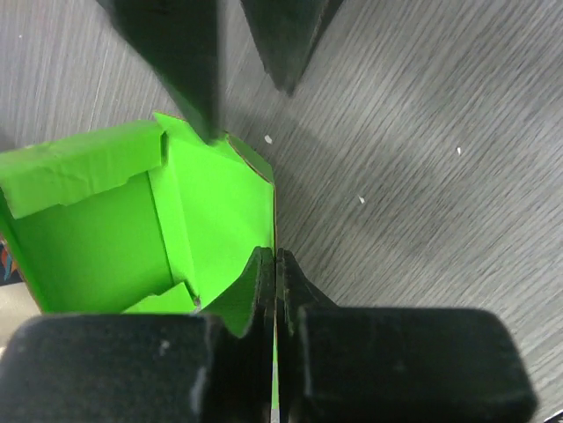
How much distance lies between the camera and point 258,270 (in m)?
0.113

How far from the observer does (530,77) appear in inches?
5.19

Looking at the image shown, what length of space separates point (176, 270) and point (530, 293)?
208 millimetres

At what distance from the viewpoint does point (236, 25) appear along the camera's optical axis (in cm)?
18.7

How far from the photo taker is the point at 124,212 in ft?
0.696

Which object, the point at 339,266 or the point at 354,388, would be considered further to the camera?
the point at 339,266

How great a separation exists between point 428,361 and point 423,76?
147 millimetres

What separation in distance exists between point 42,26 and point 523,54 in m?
0.322

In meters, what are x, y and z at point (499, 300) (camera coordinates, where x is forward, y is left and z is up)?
(0.155, -0.098, -0.039)

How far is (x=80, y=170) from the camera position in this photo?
16.8cm

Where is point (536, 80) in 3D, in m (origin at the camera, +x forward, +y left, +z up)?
(0.131, -0.098, 0.051)

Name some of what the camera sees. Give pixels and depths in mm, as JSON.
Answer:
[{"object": "box", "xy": [106, 239], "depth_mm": 206}]

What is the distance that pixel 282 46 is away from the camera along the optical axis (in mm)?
121

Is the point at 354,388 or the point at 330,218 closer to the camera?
the point at 354,388

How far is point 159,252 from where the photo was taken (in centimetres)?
24.0

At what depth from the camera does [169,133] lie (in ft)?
0.647

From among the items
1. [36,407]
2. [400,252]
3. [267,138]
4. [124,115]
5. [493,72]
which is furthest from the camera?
[124,115]

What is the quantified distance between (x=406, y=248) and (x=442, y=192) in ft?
0.105
